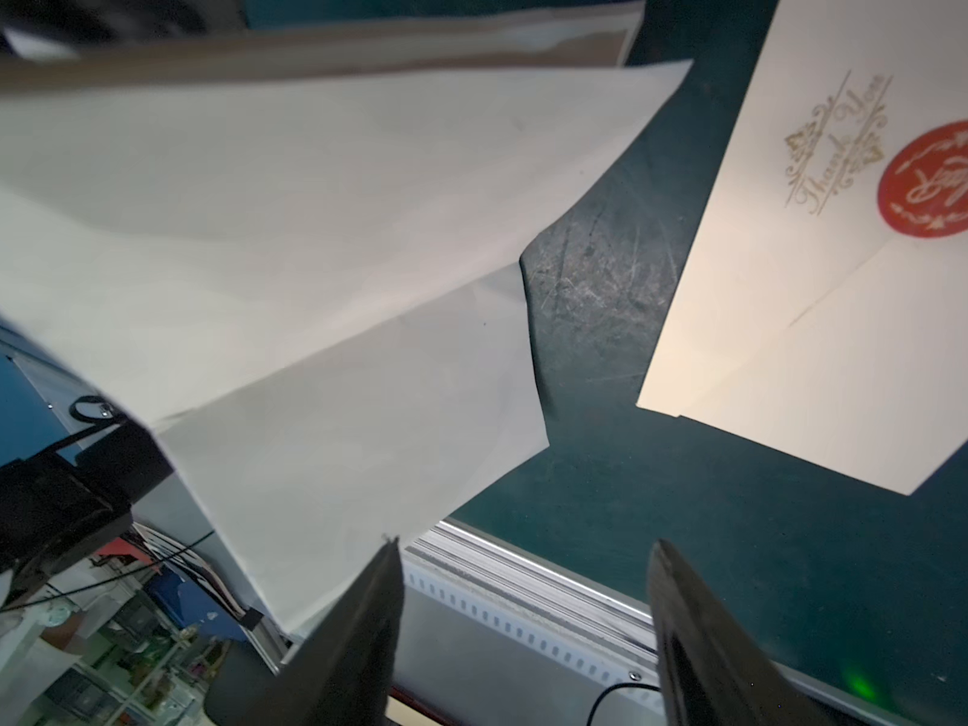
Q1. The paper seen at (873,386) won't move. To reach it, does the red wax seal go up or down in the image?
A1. down

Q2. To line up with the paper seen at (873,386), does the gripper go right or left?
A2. right

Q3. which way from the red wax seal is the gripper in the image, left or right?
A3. left

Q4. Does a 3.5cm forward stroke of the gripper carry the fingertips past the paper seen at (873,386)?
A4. no

